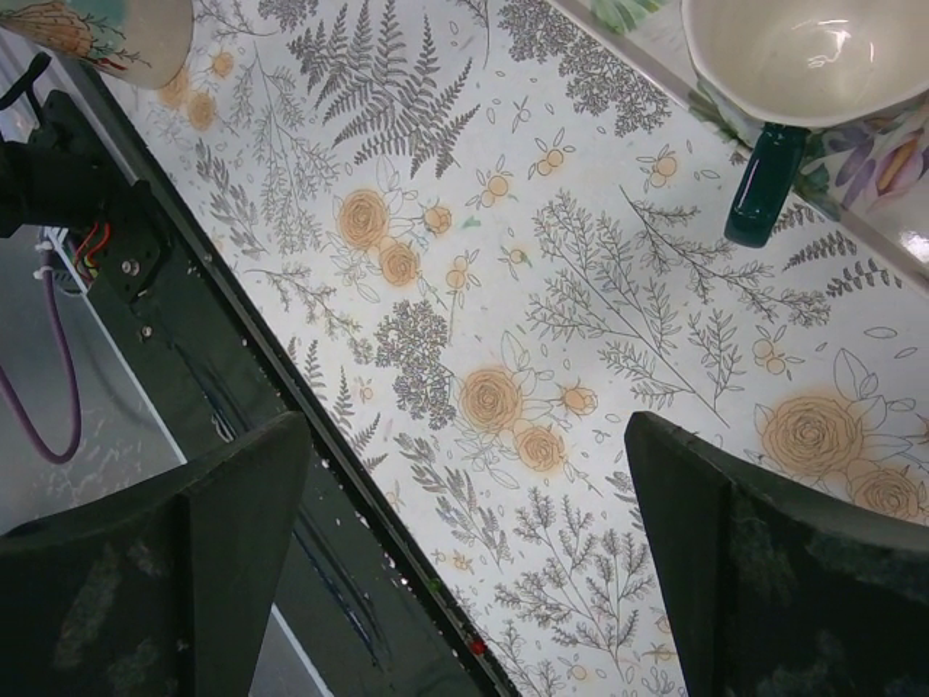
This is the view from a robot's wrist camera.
Query: Which edge of the photo, right or left, is the handle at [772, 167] farther from?
1) right
2) left
Result: 2
Query: Is the pixel column number of the handle higher than that of the image's centre column?
1) no
2) yes
Result: 2
Query: Splitting the image down the middle and listing items per half, on which half's list, right or left, does the cream mug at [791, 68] appear?
1) left
2) right
Result: 2
Query: In a selfie-style mirrored version of this photo, is the cream mug on the right side?
1) yes
2) no
Result: 2
